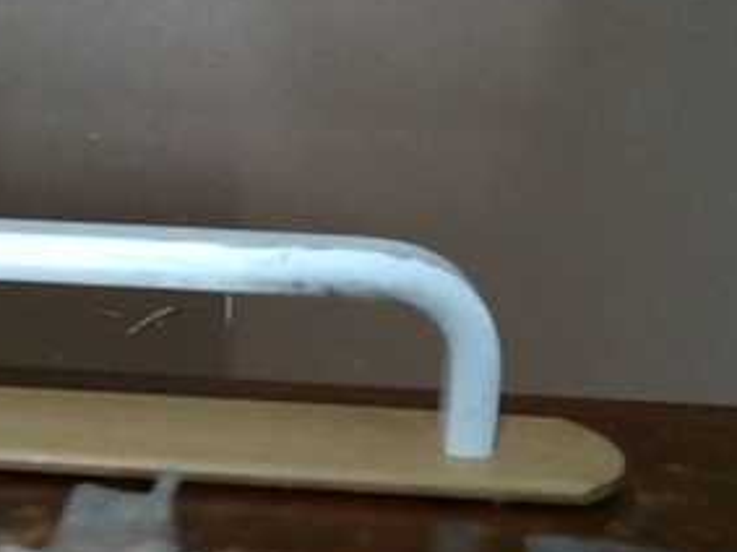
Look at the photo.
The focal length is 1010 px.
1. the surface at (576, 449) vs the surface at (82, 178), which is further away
surface at (82, 178)
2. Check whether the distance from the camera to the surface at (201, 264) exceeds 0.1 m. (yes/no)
yes
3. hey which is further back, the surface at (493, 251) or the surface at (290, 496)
surface at (493, 251)
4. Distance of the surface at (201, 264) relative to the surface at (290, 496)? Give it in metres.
0.035
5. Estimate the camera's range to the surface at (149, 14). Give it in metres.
0.282
